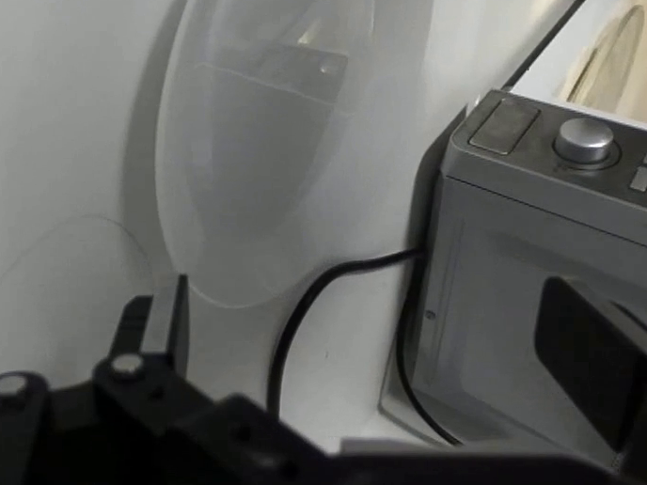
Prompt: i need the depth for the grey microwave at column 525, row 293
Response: 47.9 centimeters

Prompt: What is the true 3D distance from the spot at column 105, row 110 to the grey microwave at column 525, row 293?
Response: 36.6 centimeters

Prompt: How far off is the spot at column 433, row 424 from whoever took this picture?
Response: 64.0 centimeters

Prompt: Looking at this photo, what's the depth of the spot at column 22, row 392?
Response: 10.1 centimeters

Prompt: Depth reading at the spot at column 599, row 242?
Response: 42.1 centimeters

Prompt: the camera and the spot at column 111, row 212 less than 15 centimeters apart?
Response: No

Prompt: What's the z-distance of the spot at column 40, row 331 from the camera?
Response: 19.8 centimeters

